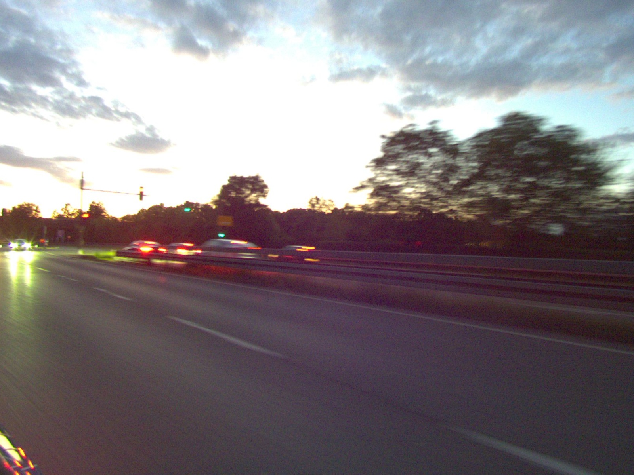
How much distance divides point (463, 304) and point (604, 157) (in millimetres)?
31889

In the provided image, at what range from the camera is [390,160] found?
3522cm

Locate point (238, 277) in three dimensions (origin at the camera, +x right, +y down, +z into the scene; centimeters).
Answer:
(-282, 139, 1405)

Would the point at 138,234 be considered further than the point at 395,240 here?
Yes

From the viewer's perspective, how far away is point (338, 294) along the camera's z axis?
417 inches

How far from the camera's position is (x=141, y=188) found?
37325mm

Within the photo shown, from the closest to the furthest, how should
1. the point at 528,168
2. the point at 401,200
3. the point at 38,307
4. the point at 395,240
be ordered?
the point at 38,307 < the point at 528,168 < the point at 401,200 < the point at 395,240

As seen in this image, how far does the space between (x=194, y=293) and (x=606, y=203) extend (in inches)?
1293

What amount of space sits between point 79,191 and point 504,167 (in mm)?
34070

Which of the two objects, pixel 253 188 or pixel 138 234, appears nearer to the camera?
pixel 253 188

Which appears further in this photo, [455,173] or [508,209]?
[455,173]

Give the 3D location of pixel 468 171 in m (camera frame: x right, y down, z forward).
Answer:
(13.87, -5.85, 36.56)

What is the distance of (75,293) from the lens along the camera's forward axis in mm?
10698

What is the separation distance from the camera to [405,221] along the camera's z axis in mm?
35407

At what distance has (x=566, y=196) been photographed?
2570 cm

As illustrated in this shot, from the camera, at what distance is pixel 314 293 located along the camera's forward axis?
1071 centimetres

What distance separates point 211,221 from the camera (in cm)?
6025

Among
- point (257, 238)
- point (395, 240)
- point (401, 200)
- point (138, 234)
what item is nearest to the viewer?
point (401, 200)

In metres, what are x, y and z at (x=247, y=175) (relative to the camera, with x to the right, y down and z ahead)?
(-10.13, -8.71, 57.36)

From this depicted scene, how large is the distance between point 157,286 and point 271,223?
45209mm

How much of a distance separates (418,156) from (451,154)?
330 cm

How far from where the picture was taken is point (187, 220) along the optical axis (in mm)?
63383

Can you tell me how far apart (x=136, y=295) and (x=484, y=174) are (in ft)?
89.6
